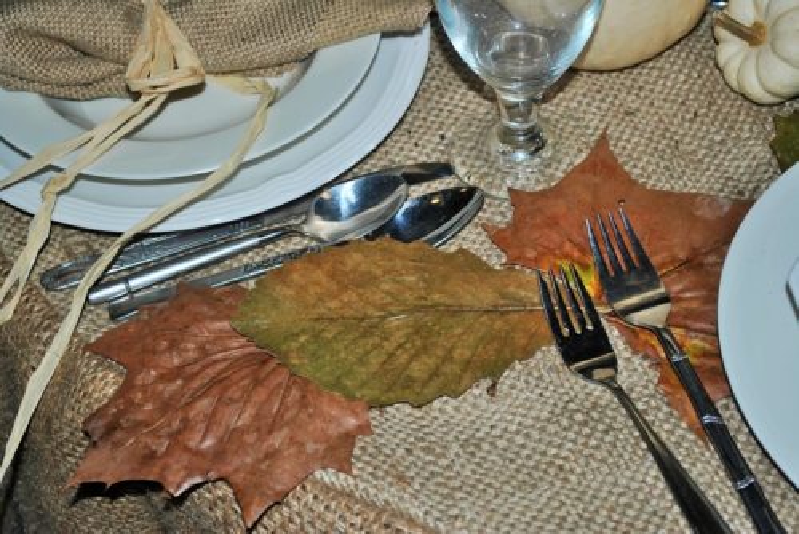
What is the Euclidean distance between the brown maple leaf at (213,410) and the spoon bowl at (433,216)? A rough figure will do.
140mm

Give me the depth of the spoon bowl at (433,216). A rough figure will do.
751mm

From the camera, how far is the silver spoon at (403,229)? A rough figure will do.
743mm

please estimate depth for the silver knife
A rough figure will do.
757mm

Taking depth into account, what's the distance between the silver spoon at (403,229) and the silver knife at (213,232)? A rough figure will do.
89mm

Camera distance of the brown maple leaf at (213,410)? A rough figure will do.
689mm

